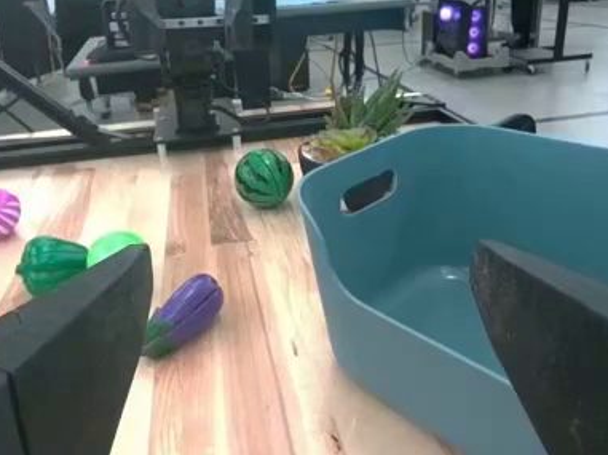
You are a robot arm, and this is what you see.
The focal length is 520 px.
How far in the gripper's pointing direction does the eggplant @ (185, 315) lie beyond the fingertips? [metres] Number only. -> 0.202
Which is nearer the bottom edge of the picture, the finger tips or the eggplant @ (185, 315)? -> the eggplant @ (185, 315)
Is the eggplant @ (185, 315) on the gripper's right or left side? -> left
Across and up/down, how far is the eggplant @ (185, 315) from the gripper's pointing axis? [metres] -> left by 0.064 / down by 0.160
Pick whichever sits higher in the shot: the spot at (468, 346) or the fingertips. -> the fingertips
